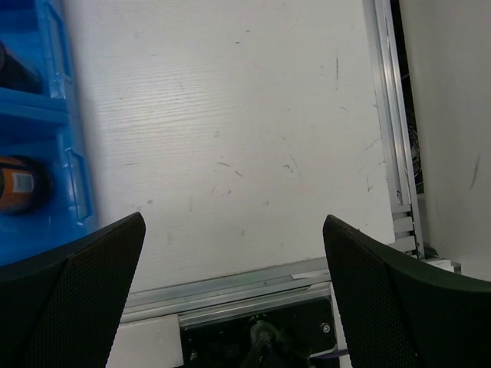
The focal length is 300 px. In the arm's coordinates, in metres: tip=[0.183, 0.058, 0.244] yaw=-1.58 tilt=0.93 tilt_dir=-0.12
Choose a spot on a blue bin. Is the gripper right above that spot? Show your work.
Blue bin: at (40, 124)
Going straight down, the gripper lands at: (211, 206)
Error right in the image ≈ -0.169 m
Error up in the image ≈ 0.079 m
Image right, in the arm's axes = (cos(yaw), sin(yaw)) = (cos(-1.58), sin(-1.58)) = (-0.009, -1.000)
Image up, in the arm's axes = (-sin(yaw), cos(yaw)) = (1.000, -0.009)
Move = error right × image right + error up × image up = -0.169 × (-0.009, -1.000) + 0.079 × (1.000, -0.009) = (0.081, 0.168) m
New position = tip + move = (0.183, 0.058) + (0.081, 0.168) = (0.264, 0.226) m
Distance to move = √(0.081² + 0.168²) = 0.187 m
Lined up (within 0.02 m)? 0.187 ≥ 0.02, so no
